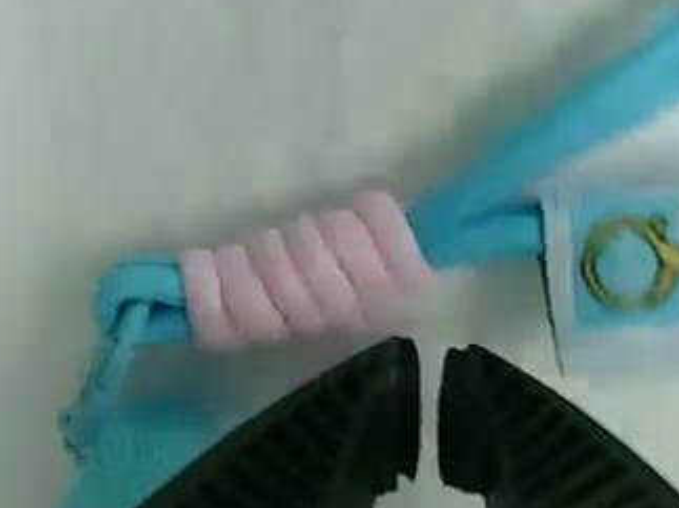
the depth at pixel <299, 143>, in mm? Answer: It's roughly 155 mm from the lens.
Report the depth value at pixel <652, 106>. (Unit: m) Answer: I'd estimate 0.141 m.
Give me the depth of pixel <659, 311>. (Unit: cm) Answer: About 13.3 cm from the camera.
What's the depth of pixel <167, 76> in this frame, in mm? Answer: Around 157 mm.
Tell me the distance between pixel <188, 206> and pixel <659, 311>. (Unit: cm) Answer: About 7.6 cm.
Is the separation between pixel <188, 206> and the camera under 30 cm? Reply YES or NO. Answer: YES
